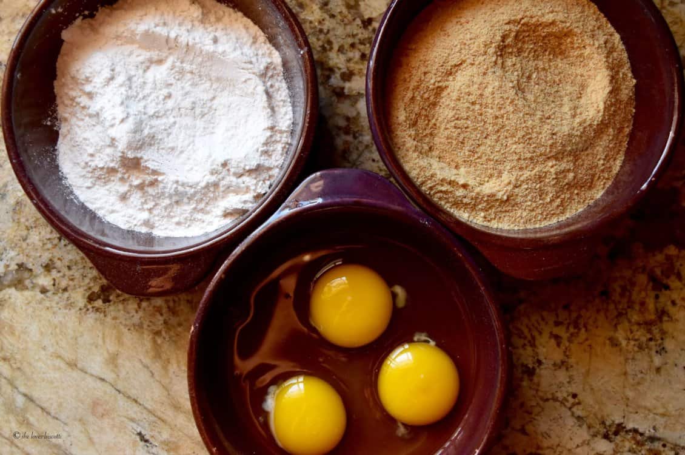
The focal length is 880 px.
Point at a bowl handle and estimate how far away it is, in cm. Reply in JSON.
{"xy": [345, 190], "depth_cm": 38.7}
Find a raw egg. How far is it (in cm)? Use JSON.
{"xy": [417, 384], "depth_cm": 39.6}
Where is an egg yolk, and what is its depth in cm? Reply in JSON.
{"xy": [351, 306], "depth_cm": 40.2}
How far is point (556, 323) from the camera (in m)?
0.42
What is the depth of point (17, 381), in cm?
43.6
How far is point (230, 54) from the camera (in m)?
0.41
